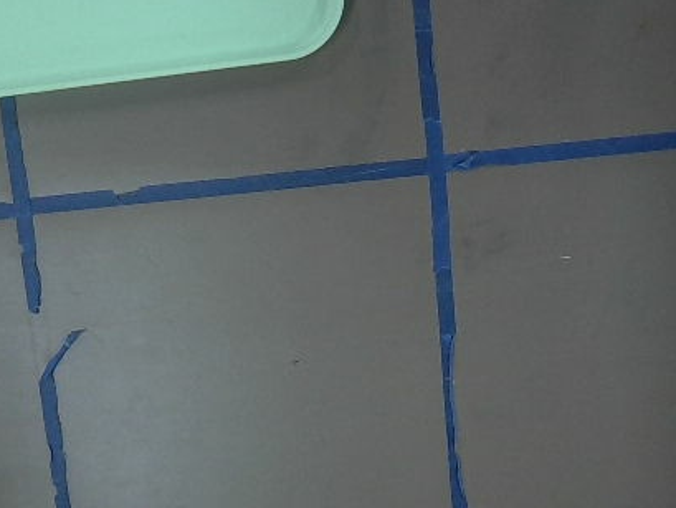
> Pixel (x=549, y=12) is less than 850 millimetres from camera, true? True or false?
True
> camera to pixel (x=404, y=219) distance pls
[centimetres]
Roughly 45.2 centimetres
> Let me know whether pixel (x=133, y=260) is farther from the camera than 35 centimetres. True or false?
True
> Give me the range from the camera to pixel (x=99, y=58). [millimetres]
Roughly 431 millimetres
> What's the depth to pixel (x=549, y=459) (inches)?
Roughly 18.6 inches
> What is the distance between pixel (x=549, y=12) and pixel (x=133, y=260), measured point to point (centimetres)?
Roughly 27.9 centimetres
